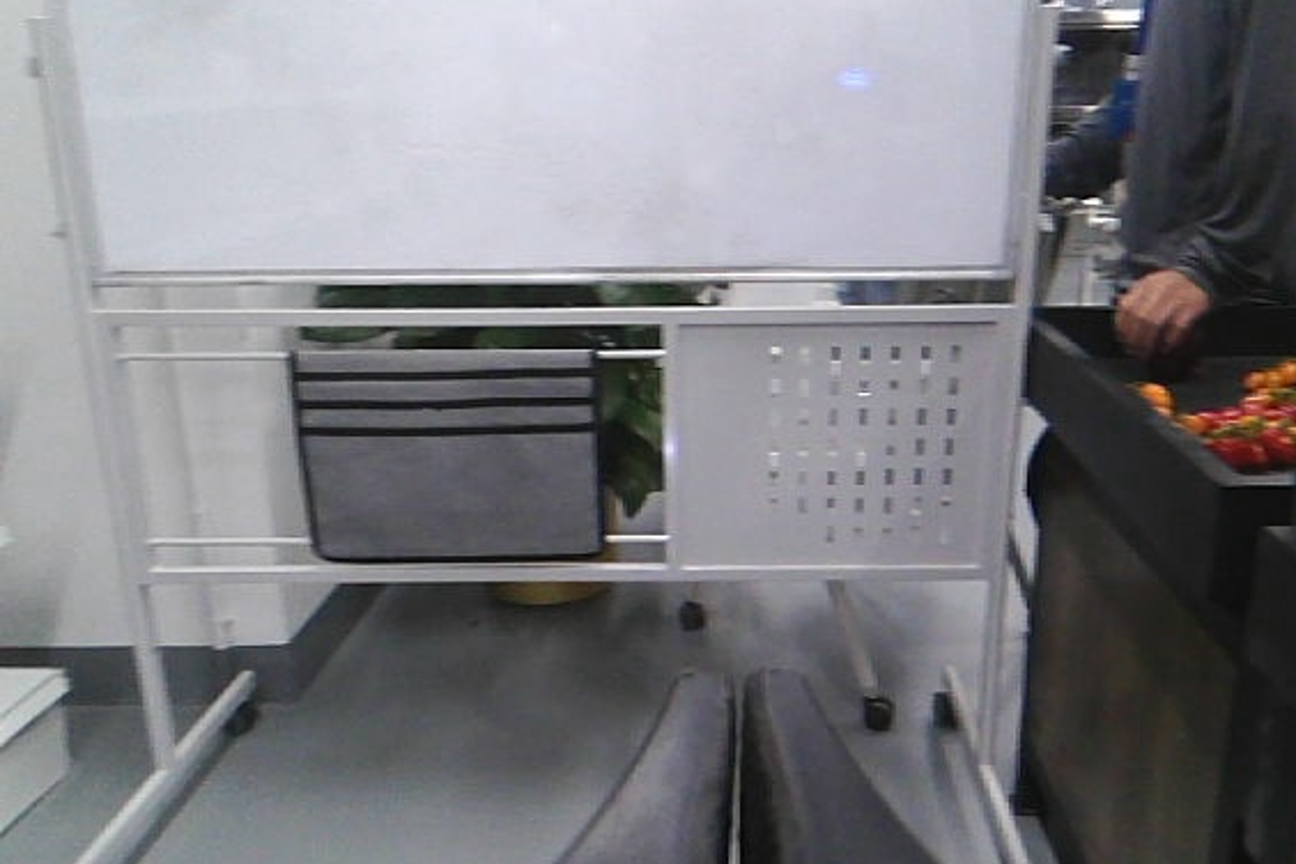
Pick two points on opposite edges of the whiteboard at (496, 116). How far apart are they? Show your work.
Actual span ~ 115.8 cm
Edge pixels: (74, 116), (1026, 116)
Apparent span = 1026 - 74 = 952 px
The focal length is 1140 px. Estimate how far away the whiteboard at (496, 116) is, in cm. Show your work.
Distance = focal length * actual span / apparent span = 1140 * 115.8 / 952 = 138.7 cm
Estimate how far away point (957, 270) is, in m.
1.44
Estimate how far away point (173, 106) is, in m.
1.39
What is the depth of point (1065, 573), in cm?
146.9
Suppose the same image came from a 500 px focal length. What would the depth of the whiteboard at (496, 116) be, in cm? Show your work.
Distance = focal length * actual span / apparent span = 500 * 115.8 / 952 = 60.8 cm
